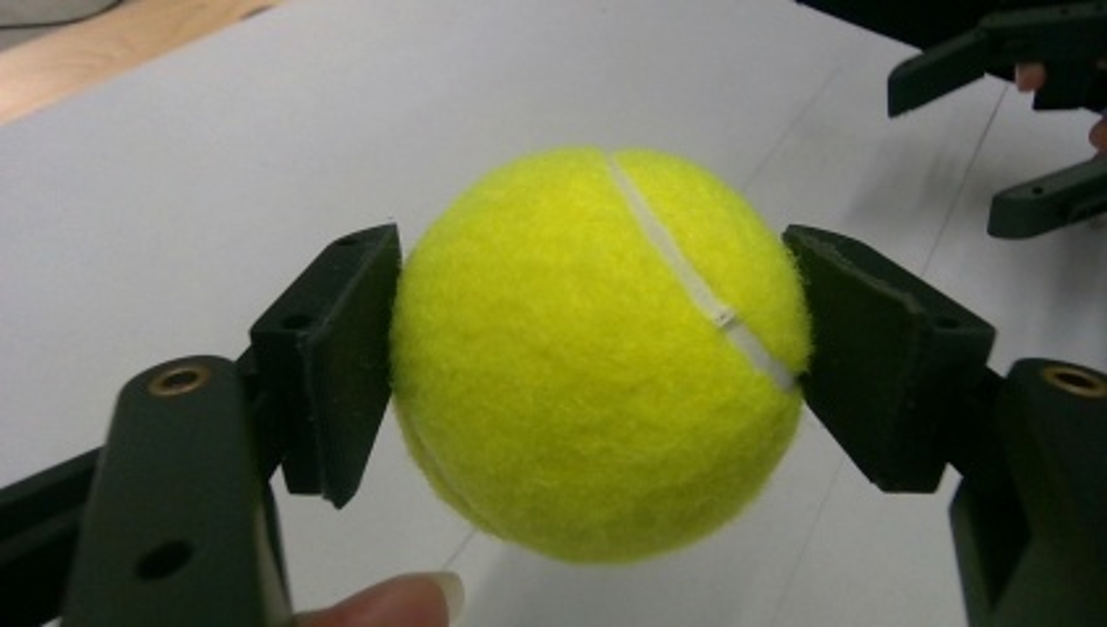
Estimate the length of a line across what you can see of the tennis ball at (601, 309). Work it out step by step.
Real span ≈ 5.0 cm
Edge pixels: (601, 152), (601, 560)
Span in pixels = 560 - 152 = 408 px
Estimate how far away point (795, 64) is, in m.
0.373
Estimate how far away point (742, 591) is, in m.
0.181
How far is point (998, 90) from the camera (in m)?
0.379
